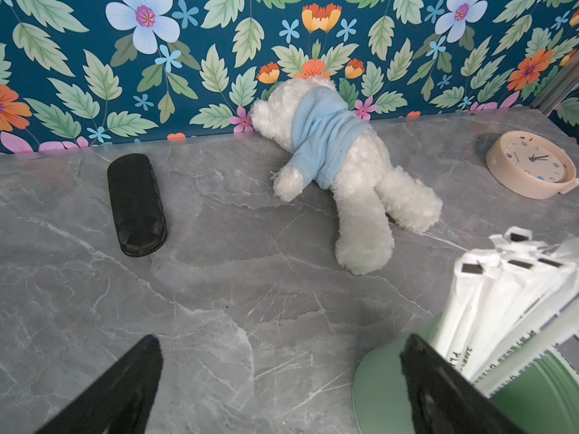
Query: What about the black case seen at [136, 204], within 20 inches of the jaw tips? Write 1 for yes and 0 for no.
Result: 1
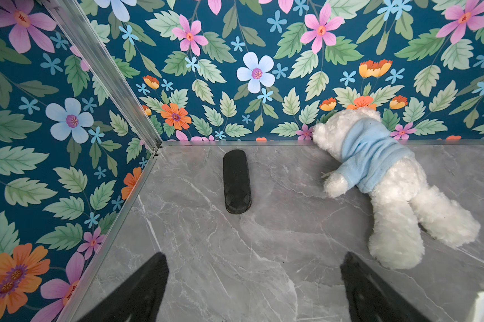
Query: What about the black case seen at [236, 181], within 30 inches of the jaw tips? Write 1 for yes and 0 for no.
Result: 1
